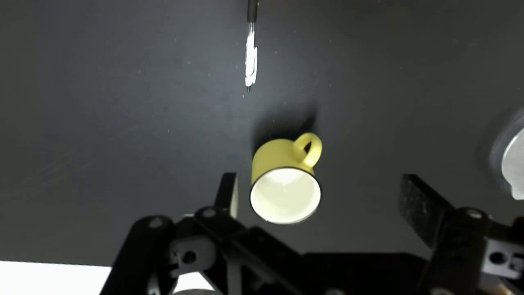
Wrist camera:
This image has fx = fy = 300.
**Question:** With the gripper opened to 15 centimeters, will the cup at x=286, y=191 fit between the fingers? Answer in JSON.
**Answer:** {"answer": true}

**Question:** How long is the cup at x=286, y=191, as best you can tell, in centimetres? Answer in JSON.
**Answer:** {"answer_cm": 11.8}

